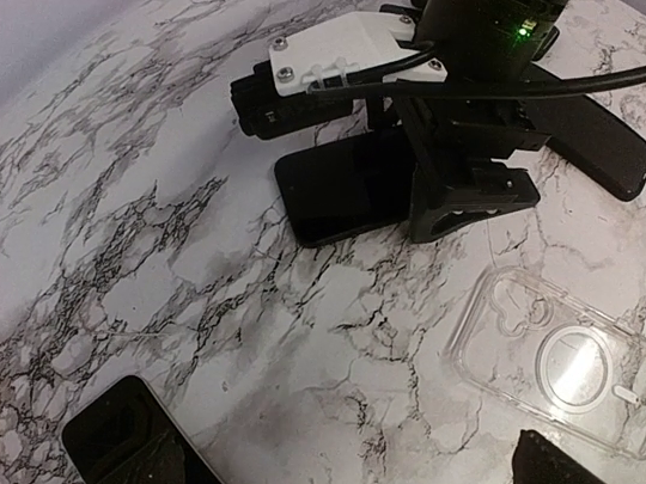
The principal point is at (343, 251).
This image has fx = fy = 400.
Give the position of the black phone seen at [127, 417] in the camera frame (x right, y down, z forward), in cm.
(-12.5, 9.6, 19.8)
